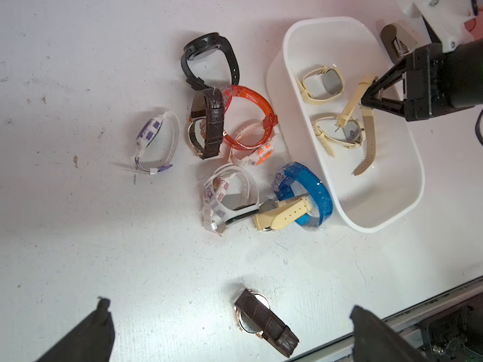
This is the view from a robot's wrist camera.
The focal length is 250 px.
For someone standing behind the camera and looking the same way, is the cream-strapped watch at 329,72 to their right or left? Right.
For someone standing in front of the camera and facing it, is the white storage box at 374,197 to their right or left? Left.
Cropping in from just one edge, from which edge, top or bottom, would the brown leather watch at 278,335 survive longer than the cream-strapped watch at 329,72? Top.
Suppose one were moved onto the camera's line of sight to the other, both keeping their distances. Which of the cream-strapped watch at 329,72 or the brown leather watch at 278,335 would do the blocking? The brown leather watch.
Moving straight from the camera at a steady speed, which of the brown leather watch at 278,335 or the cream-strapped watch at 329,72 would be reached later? The cream-strapped watch.
